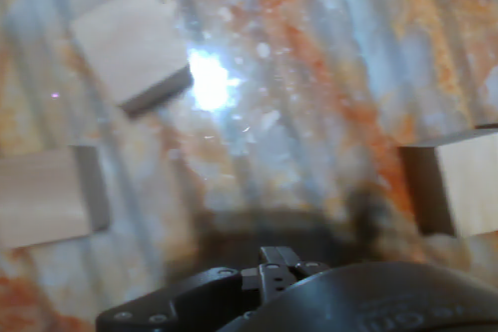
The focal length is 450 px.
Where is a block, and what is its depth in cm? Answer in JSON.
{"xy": [131, 42], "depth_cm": 28.5}
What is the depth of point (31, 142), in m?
0.350
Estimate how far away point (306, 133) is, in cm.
34.5
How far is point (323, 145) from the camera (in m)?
0.345
